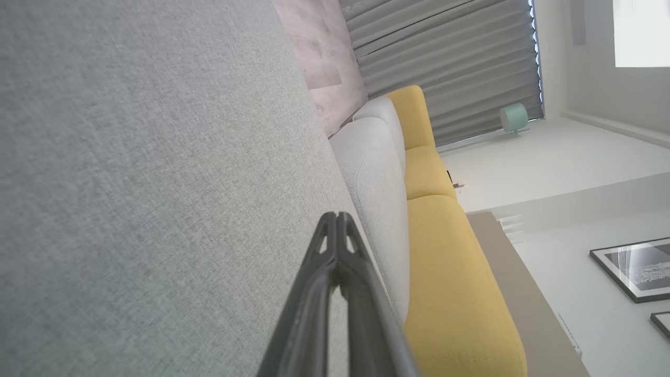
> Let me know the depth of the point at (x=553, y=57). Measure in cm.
272 cm or so.
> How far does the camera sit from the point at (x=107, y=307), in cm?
Somewhere near 10 cm.
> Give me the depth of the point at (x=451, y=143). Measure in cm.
Close to 338 cm.
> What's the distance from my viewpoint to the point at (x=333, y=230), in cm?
Around 9 cm.
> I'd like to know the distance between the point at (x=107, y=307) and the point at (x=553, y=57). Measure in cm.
They're about 399 cm apart.
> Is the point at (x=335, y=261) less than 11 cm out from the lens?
yes
